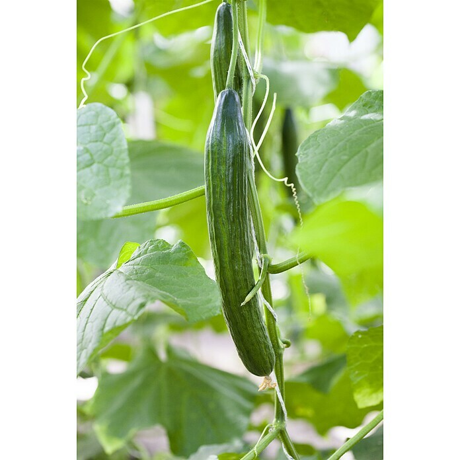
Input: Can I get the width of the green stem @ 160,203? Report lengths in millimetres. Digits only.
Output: 11
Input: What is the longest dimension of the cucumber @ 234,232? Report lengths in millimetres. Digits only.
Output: 284
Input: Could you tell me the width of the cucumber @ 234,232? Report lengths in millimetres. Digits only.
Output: 41
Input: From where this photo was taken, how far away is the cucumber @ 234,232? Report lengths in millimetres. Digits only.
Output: 888
